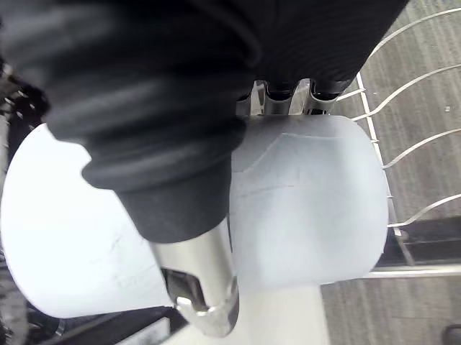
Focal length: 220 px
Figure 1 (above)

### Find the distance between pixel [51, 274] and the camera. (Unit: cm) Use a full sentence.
As far as I can tell, pixel [51, 274] is 7.8 centimeters from the camera.

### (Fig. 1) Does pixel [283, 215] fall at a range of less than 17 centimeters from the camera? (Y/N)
Y

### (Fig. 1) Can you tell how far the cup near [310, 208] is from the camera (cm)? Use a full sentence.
The distance between the camera and the cup near [310, 208] comes out to 9.1 centimeters.

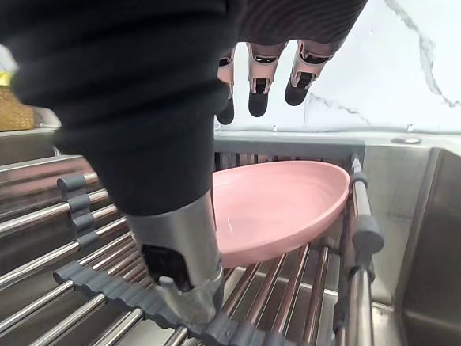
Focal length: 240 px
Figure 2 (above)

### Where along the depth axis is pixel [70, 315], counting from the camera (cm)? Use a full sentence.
From the viewpoint of this photo, pixel [70, 315] is 14.4 centimeters away.

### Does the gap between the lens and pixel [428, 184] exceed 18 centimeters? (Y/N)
Y

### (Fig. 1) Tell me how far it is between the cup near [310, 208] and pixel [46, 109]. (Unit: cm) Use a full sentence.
Measured in 3D, the distance from the cup near [310, 208] to pixel [46, 109] is 20.7 centimeters.

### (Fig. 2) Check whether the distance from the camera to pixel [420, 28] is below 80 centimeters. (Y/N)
Y

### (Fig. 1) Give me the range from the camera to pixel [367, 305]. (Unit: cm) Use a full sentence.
Relative to the camera, pixel [367, 305] sits at a depth of 53.9 centimeters.

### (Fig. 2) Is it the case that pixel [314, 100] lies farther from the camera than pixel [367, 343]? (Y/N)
Y

